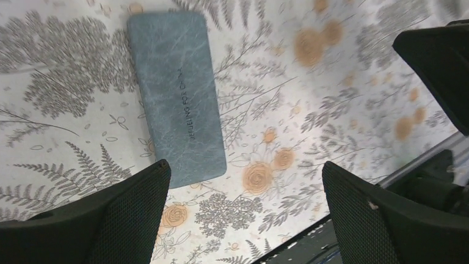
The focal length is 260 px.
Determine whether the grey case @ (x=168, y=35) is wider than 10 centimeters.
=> no
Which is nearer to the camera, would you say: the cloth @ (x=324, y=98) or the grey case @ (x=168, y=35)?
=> The closer one is the grey case.
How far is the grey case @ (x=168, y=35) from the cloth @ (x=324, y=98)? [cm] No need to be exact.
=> About 21 centimeters.
